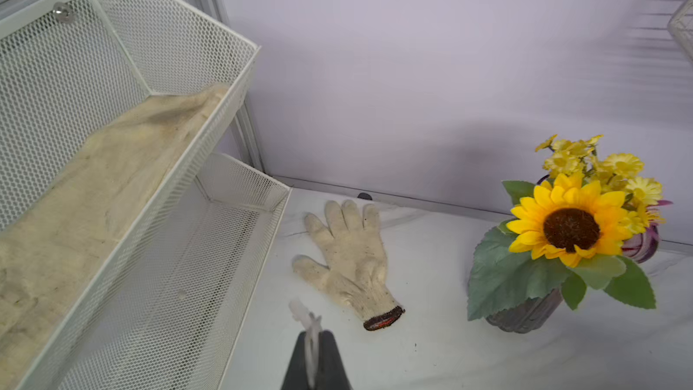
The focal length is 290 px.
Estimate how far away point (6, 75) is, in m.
0.190
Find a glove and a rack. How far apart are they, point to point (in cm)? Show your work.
Glove: pixel (348, 263), depth ≈ 48.2 cm
Rack: pixel (179, 39), depth ≈ 23.4 cm
Gap in the image plane ≈ 28.2 cm
Depth gap = 48.2 - 23.4 = 24.8 cm
Total distance = √(gap in the image plane² + depth gap²) = √(28.2² + 24.8²) = 37.6 cm
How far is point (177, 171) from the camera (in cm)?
15.8
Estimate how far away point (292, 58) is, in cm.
43.1
